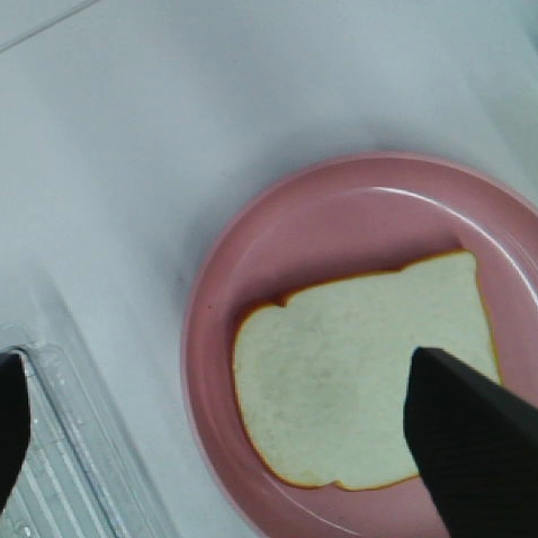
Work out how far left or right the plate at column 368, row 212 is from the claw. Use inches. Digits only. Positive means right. 3.3
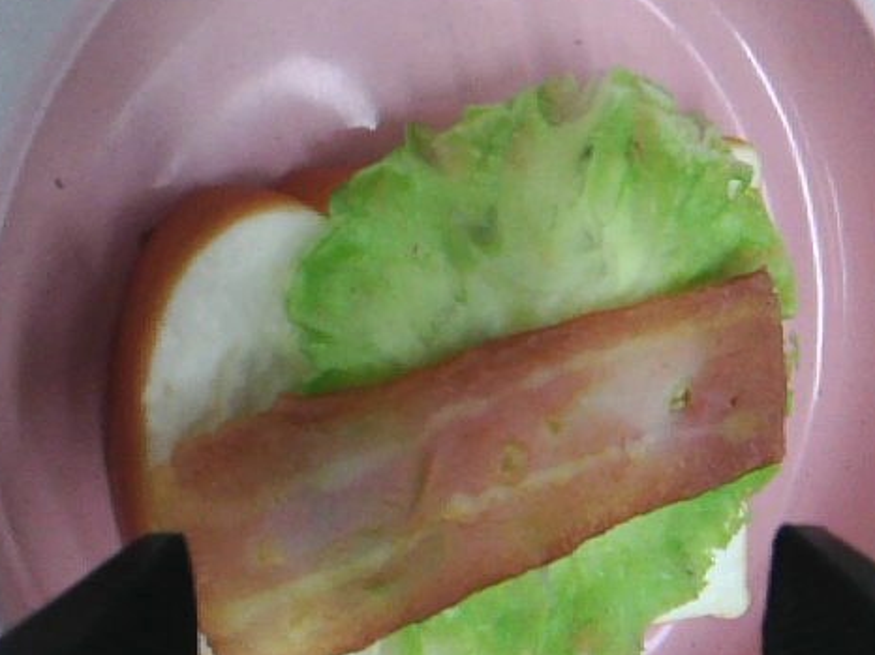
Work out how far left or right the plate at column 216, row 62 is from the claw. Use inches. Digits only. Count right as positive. -1.6
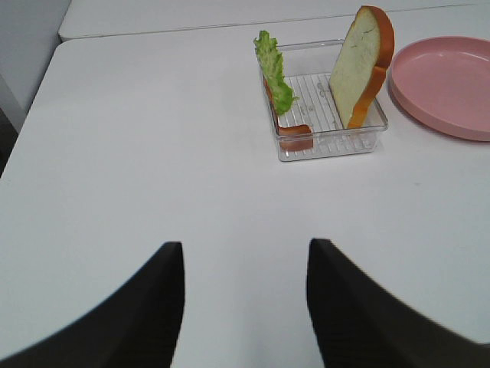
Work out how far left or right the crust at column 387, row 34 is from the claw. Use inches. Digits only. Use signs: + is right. 6.4
